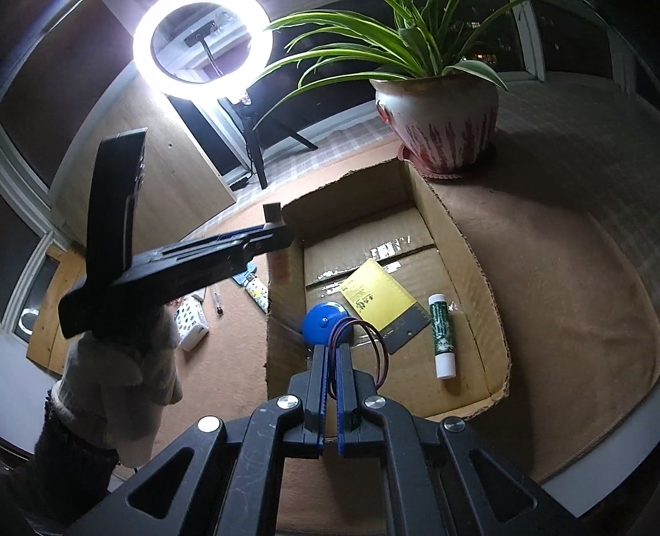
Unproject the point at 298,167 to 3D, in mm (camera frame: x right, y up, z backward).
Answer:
(-69, 249, -492)

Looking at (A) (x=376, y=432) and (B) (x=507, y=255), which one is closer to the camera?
(A) (x=376, y=432)

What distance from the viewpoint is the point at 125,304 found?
0.096m

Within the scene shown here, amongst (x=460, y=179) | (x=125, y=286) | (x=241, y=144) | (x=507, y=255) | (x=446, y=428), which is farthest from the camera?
(x=241, y=144)

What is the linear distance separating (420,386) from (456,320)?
0.213 ft

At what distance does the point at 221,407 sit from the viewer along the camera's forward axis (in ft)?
0.864

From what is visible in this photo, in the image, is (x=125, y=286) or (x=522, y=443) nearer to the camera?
(x=125, y=286)

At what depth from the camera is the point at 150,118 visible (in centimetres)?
35.3

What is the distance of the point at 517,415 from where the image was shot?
0.463 ft

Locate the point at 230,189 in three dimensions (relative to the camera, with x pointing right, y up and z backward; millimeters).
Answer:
(-230, 219, -521)

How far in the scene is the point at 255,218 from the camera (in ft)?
1.453

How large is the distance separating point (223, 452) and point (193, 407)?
0.292m

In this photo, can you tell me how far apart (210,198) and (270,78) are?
1.047ft

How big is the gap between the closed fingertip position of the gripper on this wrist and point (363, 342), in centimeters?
10.4

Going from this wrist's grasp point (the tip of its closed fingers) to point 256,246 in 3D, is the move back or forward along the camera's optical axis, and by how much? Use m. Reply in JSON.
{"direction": "forward", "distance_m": 0.044}

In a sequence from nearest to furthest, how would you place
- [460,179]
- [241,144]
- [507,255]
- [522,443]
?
[522,443], [507,255], [460,179], [241,144]

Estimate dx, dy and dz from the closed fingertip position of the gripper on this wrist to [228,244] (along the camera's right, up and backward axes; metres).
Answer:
(-0.059, 0.059, -0.004)

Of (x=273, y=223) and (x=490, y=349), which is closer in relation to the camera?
(x=490, y=349)

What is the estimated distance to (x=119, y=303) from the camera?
93 mm

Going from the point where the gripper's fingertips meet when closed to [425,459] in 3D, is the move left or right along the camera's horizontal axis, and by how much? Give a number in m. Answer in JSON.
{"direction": "right", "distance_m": 0.024}

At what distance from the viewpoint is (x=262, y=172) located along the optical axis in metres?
0.483

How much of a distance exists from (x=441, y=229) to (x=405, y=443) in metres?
0.205

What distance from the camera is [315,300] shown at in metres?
0.281

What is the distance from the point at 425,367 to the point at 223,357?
0.809 feet

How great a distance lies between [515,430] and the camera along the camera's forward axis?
5.34 inches

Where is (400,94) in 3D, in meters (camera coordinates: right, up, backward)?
(0.074, 0.203, -0.206)

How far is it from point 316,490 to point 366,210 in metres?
0.315
